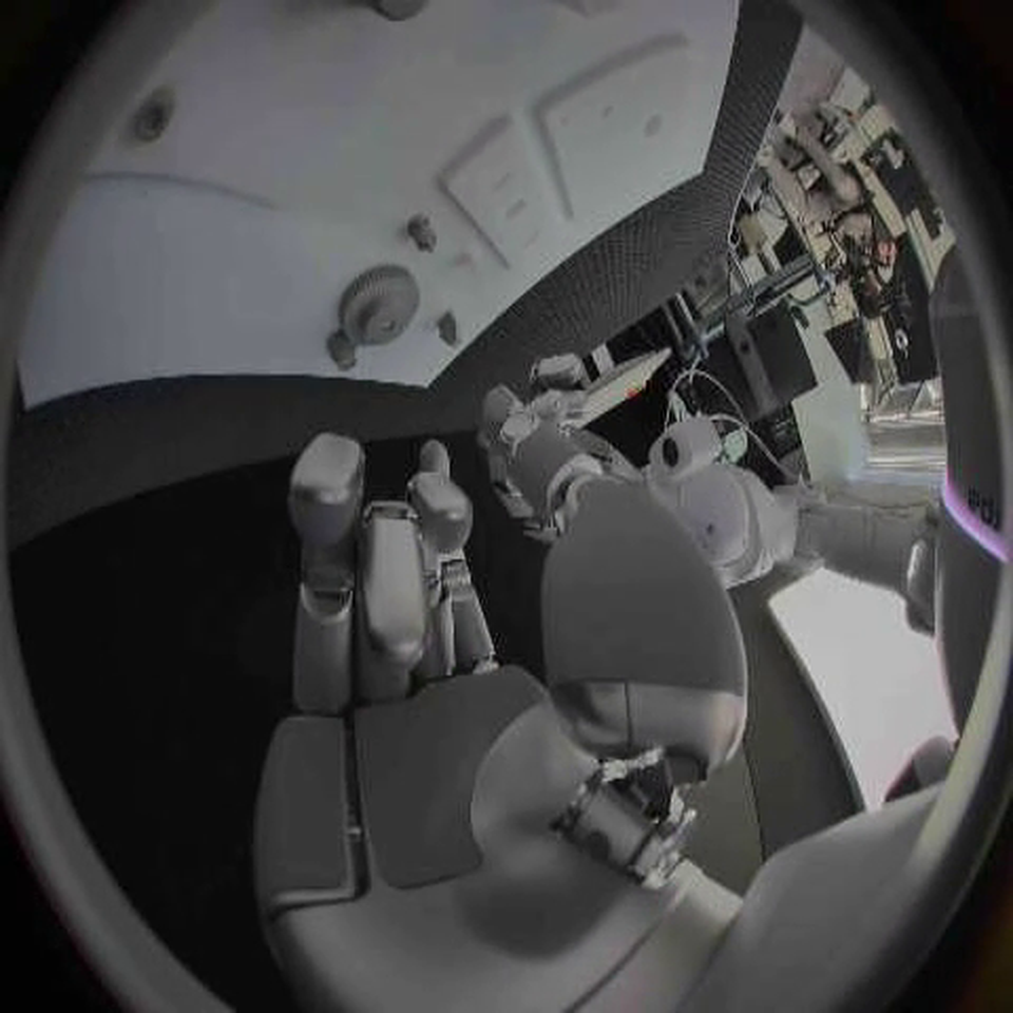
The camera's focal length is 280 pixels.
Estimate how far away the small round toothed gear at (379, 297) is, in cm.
16.6
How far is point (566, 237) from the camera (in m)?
0.215
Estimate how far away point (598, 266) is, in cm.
29.1
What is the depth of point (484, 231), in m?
0.165
